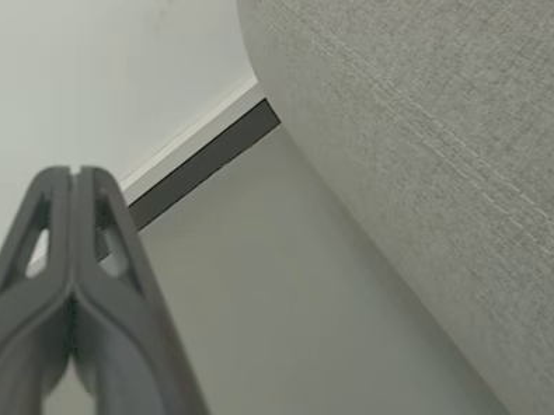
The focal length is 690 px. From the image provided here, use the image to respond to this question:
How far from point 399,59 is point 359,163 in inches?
2.23

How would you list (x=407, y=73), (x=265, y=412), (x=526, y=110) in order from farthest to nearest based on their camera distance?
(x=265, y=412) > (x=407, y=73) > (x=526, y=110)

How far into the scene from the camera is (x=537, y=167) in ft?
0.80

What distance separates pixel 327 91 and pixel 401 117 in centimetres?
6.2

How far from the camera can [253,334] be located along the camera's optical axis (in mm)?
689

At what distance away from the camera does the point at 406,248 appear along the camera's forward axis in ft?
1.07

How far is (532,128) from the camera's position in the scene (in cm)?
24.7

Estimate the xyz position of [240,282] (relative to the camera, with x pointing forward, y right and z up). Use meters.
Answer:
(0.732, -0.039, -0.077)

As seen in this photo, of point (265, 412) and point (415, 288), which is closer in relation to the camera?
point (415, 288)

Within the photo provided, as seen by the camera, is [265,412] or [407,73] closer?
[407,73]

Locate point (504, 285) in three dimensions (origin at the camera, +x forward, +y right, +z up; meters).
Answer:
(0.260, 0.073, -0.025)

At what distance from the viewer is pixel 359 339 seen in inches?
24.98

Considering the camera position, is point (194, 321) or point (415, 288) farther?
point (194, 321)

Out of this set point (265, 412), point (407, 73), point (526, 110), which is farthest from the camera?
point (265, 412)

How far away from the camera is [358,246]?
0.69 meters

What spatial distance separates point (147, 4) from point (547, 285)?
21.23 inches

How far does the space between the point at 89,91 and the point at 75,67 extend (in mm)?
33

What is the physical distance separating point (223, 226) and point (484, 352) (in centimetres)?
52.0

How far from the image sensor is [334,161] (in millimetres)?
375

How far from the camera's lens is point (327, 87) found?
350 millimetres

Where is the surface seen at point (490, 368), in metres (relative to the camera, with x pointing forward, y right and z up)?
(0.295, 0.077, -0.060)

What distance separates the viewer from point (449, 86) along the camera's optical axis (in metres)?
0.28

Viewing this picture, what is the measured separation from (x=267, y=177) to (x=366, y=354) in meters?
0.25
